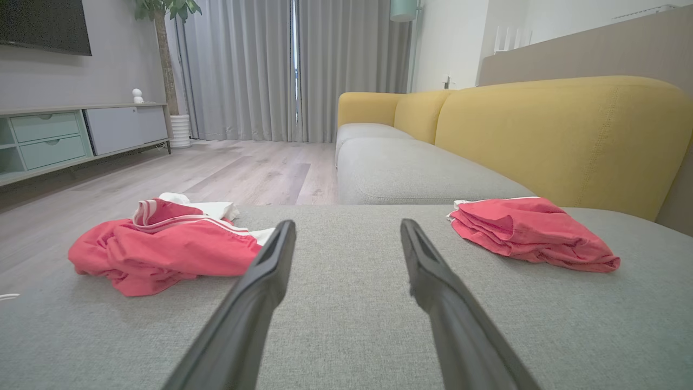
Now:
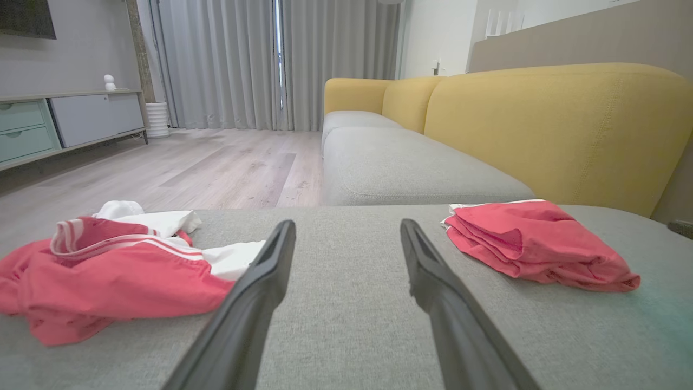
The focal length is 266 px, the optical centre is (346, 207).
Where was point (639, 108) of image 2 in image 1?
[636, 117]
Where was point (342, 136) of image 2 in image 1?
[356, 146]
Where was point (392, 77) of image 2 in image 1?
[404, 91]
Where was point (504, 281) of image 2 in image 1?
[499, 260]
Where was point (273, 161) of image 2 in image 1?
[289, 171]
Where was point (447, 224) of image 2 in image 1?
[452, 217]
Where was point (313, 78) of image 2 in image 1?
[328, 93]
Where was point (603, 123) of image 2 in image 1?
[602, 131]
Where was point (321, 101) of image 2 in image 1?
[335, 114]
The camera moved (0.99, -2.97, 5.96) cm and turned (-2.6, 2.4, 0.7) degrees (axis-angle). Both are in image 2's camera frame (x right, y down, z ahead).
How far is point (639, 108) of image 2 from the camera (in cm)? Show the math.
Same point in image 1: (636, 117)
Lens distortion: too large to triangulate
Depth by eye ≈ 57.7 cm
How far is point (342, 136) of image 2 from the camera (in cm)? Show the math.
Same point in image 1: (356, 146)
Lens distortion: small
With the camera's turn undone = (356, 146) rotated by (2.6, -2.4, -0.7) degrees = (344, 133)
Disparity in y = 133 - 136 = -3 px, too small to triangulate
Depth by eye ≈ 128.7 cm
